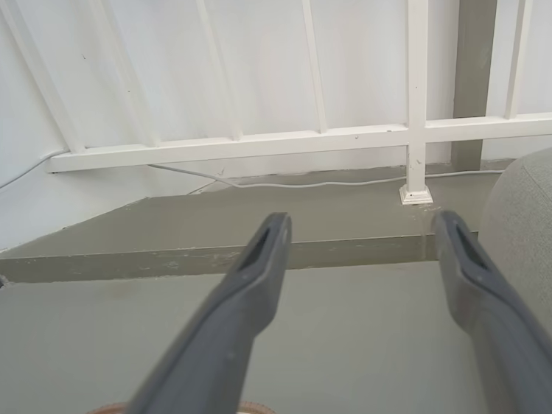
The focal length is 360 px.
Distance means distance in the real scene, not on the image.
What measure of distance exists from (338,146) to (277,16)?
1.248ft

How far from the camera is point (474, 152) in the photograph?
2.940ft

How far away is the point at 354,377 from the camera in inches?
22.44

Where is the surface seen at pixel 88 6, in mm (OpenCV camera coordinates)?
(-413, -447, 863)

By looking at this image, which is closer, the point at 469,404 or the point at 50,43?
the point at 469,404

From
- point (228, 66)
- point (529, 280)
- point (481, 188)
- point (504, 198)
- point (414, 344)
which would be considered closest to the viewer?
point (529, 280)

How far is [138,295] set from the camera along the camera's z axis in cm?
86.2

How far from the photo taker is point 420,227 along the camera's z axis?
734 mm

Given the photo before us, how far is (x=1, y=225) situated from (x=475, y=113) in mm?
1182

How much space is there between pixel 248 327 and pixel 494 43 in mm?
963

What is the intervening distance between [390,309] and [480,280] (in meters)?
0.636

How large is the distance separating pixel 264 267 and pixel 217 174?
1.030 meters

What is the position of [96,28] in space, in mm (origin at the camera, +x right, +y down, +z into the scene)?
(-405, -408, 888)

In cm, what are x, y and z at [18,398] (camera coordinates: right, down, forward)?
(-43.5, 32.6, 70.0)

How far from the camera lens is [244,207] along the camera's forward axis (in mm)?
953

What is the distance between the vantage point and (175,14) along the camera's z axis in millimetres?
936

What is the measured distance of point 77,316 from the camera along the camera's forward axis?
2.781 feet

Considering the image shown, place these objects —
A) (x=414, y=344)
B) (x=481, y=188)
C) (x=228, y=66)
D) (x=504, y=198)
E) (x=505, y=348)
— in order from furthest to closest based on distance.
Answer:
1. (x=228, y=66)
2. (x=481, y=188)
3. (x=414, y=344)
4. (x=504, y=198)
5. (x=505, y=348)

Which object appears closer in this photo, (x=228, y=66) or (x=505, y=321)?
(x=505, y=321)

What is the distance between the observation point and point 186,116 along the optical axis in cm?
108.1

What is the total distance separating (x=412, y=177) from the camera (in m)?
0.791

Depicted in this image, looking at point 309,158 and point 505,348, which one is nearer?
point 505,348

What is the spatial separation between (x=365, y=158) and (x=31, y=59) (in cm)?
79.8
